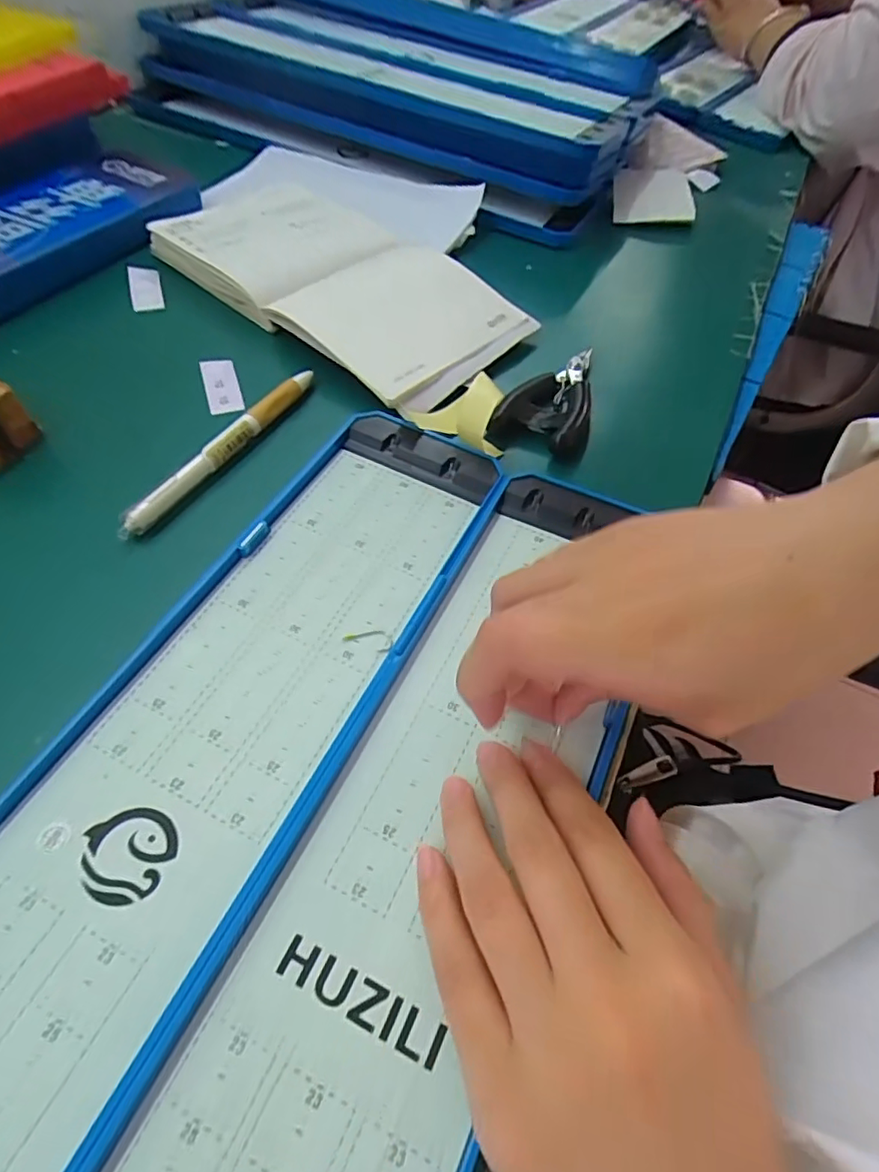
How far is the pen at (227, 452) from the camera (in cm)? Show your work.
Edges: (122, 535), (313, 372)
Physical size across the view ≈ 12.8 cm
Size in the image = sqrt((313 - 122)^2 + (535 - 372)^2) = 251 px
Focal length ≈ 570 px
Distance from the camera = focal length * physical size / size in the image = 570 * 12.8 / 251 = 29.1 cm
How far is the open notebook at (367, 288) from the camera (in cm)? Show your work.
Edges: (155, 222), (445, 401)
Physical size across the view ≈ 22.3 cm
Size in the image = sqrt((445 - 155)^2 + (401 - 222)^2) = 341 px
Distance from the camera = focal length * physical size / size in the image = 570 * 22.3 / 341 = 37.3 cm
